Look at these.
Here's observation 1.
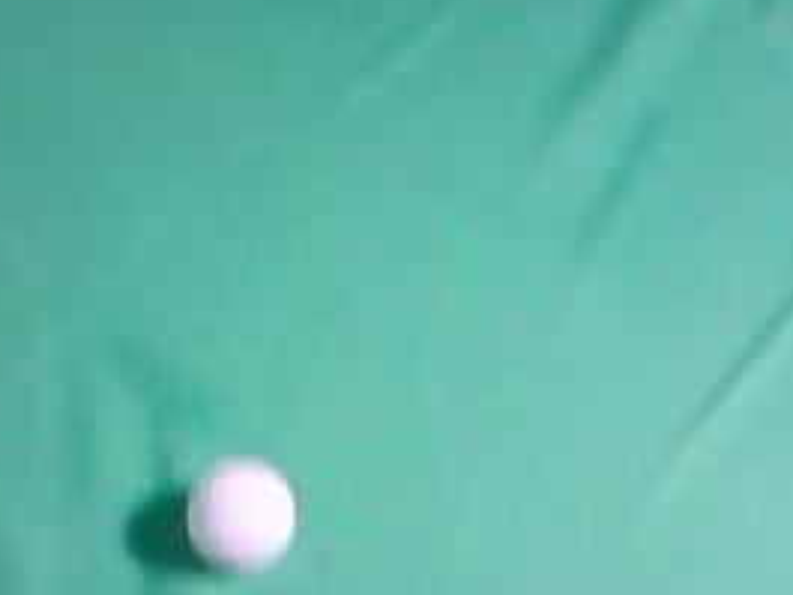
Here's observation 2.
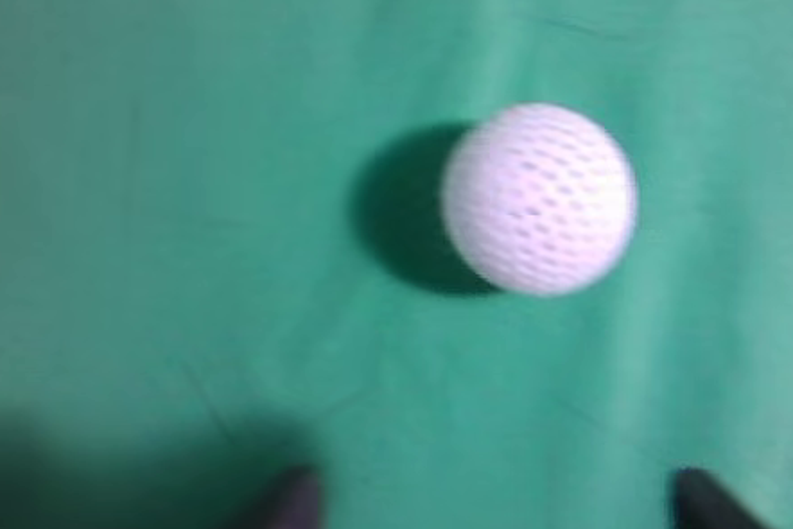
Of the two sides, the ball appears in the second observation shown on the right.
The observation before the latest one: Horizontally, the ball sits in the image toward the left.
